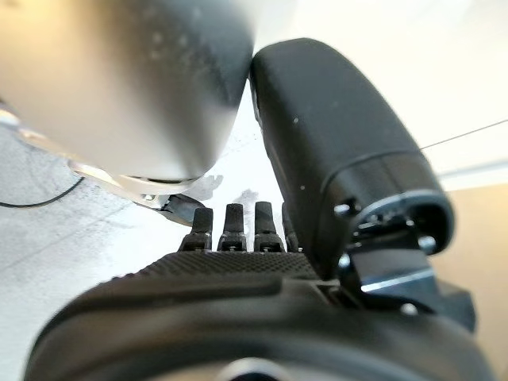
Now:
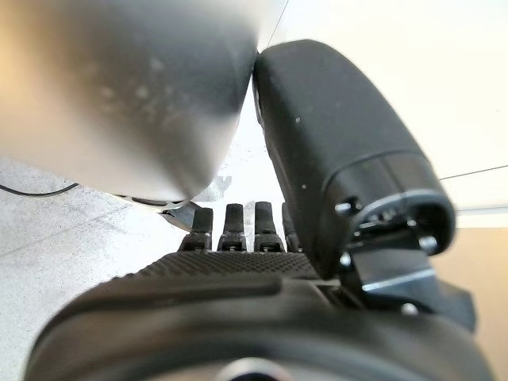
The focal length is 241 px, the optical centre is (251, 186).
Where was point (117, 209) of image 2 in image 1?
[113, 212]
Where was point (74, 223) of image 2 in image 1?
[71, 230]
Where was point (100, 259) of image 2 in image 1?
[102, 262]
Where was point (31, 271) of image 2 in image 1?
[33, 282]
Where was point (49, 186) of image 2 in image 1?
[41, 195]
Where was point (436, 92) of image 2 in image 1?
[418, 64]
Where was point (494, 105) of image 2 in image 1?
[473, 71]
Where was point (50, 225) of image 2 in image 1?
[47, 234]
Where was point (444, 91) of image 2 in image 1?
[426, 63]
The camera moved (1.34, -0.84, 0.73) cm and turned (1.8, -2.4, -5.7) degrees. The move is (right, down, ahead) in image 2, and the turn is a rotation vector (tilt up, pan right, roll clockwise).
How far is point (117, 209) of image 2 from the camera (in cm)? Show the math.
Same point in image 1: (113, 212)
Lens distortion: small
Corrected for the turn = (113, 212) rotated by (-1.8, 2.4, 5.7) degrees = (123, 206)
Disparity in x = 123 - 117 = 6 px, too small to triangulate
Estimated depth ~ 59.3 cm
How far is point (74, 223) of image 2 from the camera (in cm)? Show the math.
Same point in image 1: (71, 230)
Lens distortion: small
Corrected for the turn = (71, 230) rotated by (-1.8, 2.4, 5.7) degrees = (82, 219)
Disparity in x = 82 - 74 = 8 px, too small to triangulate
Estimated depth ~ 56.9 cm
